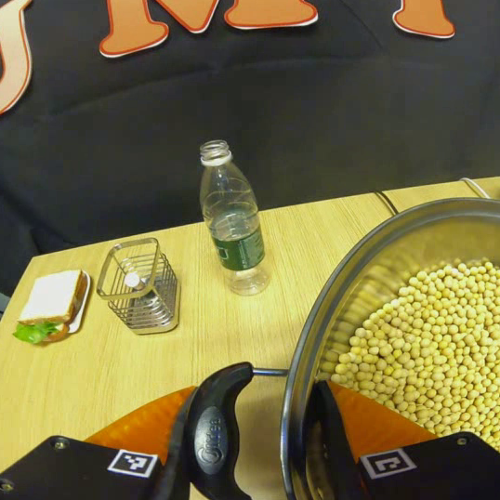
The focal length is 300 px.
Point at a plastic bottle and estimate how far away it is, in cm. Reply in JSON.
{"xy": [225, 189], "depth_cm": 27.4}
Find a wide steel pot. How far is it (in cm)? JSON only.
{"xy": [465, 229], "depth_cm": 18.0}
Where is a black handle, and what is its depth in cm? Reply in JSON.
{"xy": [213, 430], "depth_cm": 9.3}
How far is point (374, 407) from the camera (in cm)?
9.9
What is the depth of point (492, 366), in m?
0.142
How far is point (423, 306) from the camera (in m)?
0.182
